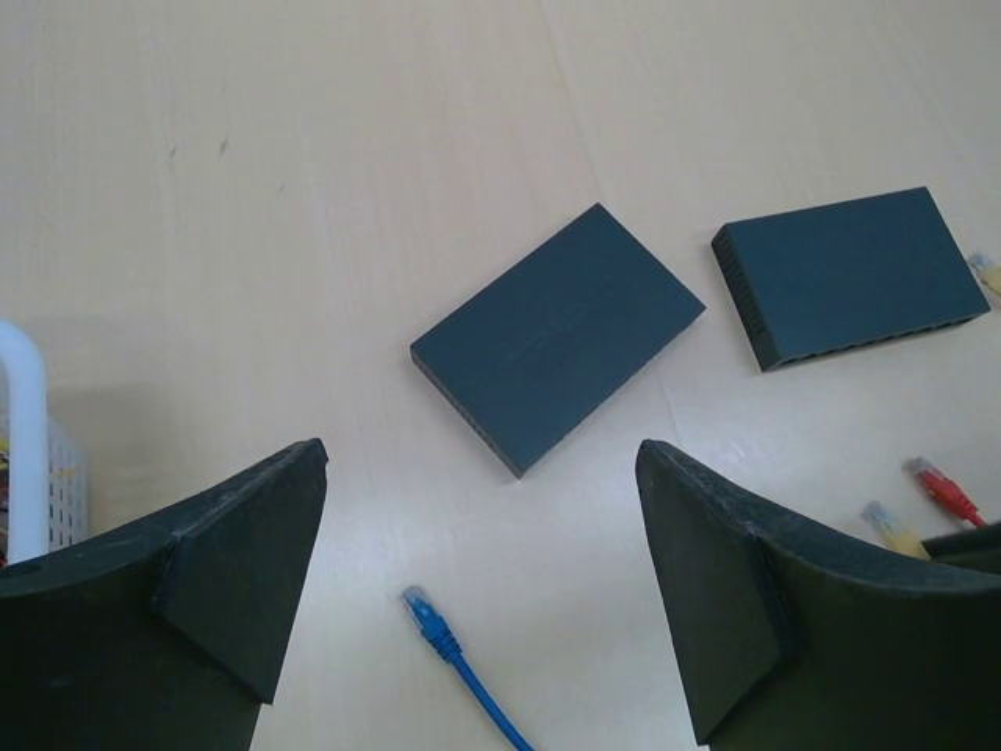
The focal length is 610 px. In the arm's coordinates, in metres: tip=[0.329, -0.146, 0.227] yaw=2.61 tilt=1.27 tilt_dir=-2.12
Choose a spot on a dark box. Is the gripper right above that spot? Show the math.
Dark box: pixel (540, 348)
Where the gripper would land: (465, 552)
Offset right in the image ≈ 0.041 m
Offset up in the image ≈ 0.116 m
Image right, in the arm's axes = (cos(yaw), sin(yaw)) = (cos(2.61), sin(2.61)) = (-0.862, 0.507)
Image up, in the arm's axes = (-sin(yaw), cos(yaw)) = (-0.507, -0.862)
Move = offset right × image right + offset up × image up = 0.041 × (-0.862, 0.507) + 0.116 × (-0.507, -0.862) = (-0.094, -0.079) m
Target = tip + move = (0.329, -0.146) + (-0.094, -0.079) = (0.235, -0.225) m
Length of the move = √((-0.094)² + (-0.079)²) = 0.123 m
Lined up (within 0.02 m)? 0.123 ≥ 0.02, so no
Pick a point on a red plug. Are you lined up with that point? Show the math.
Red plug: pixel (943, 492)
Where the gripper would land: (465, 552)
Offset right in the image ≈ 0.295 m
Offset up in the image ≈ 0.037 m
Image right, in the arm's axes = (cos(yaw), sin(yaw)) = (cos(2.61), sin(2.61)) = (-0.862, 0.507)
Image up, in the arm's axes = (-sin(yaw), cos(yaw)) = (-0.507, -0.862)
Move = offset right × image right + offset up × image up = 0.295 × (-0.862, 0.507) + 0.037 × (-0.507, -0.862) = (-0.273, 0.118) m
Target = tip + move = (0.329, -0.146) + (-0.273, 0.118) = (0.056, -0.028) m
Length of the move = √((-0.273)² + 0.118²) = 0.297 m
Lined up (within 0.02 m)? 0.297 ≥ 0.02, so no
